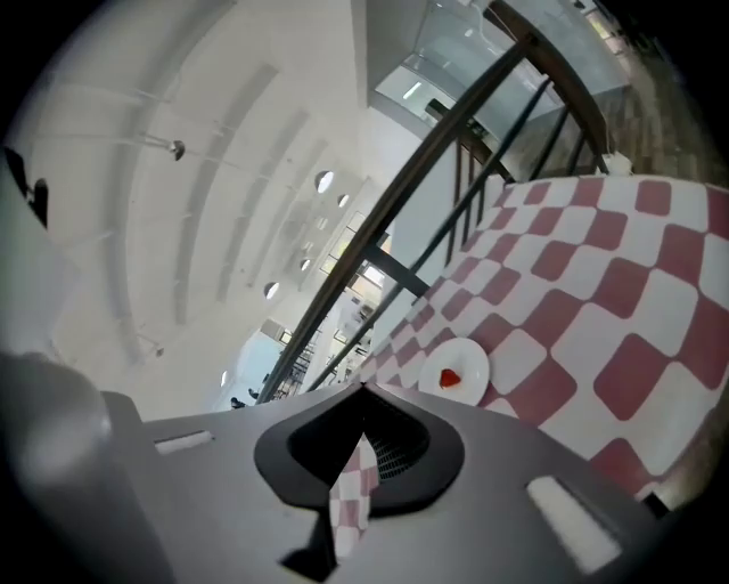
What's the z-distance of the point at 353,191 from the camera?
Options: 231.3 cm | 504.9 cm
504.9 cm
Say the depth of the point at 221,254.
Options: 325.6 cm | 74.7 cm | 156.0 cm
325.6 cm
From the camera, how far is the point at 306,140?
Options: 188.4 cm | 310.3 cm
310.3 cm
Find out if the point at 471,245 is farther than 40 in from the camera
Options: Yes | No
No
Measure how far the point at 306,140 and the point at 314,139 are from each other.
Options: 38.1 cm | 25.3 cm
25.3 cm
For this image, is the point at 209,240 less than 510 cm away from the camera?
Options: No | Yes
Yes
